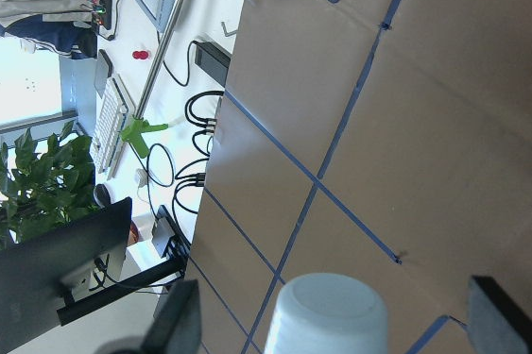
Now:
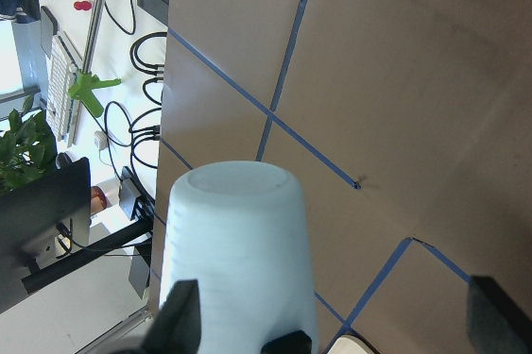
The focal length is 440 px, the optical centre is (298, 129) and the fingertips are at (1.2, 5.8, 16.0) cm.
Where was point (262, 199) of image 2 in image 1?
[357, 325]
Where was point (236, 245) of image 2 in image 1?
out of view
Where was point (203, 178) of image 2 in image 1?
[305, 293]
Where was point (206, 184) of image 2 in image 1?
[308, 300]
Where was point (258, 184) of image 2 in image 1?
[353, 306]
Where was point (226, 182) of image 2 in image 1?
[324, 303]
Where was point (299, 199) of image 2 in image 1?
[385, 322]
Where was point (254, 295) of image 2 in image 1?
out of view
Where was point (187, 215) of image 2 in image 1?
[292, 327]
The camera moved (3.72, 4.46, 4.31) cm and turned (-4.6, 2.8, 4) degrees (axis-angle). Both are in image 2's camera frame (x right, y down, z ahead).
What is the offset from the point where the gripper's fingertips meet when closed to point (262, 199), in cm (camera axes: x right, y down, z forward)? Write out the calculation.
In image 1: (357, 325)
Lens distortion: small
Corrected for the turn = (357, 325) rotated by (4.6, -2.8, -4) degrees = (346, 279)
Disparity in x = 346 - 262 = 84 px
Pixels from centre = 346 - 298 = 48 px
Depth = (focal length * move right - pixels from centre * move ahead) / disparity = (440 * 3.72 - 48 * 4.31) / 84 = (1636.8 - 206.88) / 84 = 1429.92 / 84 = 17.0 cm
Right of the camera = (x - centre x) * depth / focal length = (262 - 298) * 17.0 / 440 = -1.4 cm
Down from the camera = (y - centre y) * depth / focal length = (199 - 129) * 17.0 / 440 = 2.7 cm
Offset = (right, down, depth) - fingertips = (-1.4, 2.7, 17.0) - (1.2, 5.8, 16.0) = (-2.6, -3.1, 1.0) cm
Would closing now pinch that exact spot? no
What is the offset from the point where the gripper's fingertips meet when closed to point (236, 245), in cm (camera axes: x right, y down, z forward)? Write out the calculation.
In image 1: out of view, so can't triangulate
Depth: about 17.3 cm
Right of the camera = (x - centre x) * depth / focal length = (236 - 298) * 17.3 / 440 = -2.4 cm
Down from the camera = (y - centre y) * depth / focal length = (245 - 129) * 17.3 / 440 = 4.6 cm
Offset = (right, down, depth) - fingertips = (-2.4, 4.6, 17.3) - (1.2, 5.8, 16.0) = (-3.6, -1.2, 1.3) cm
Would closing now pinch that exact spot? maybe
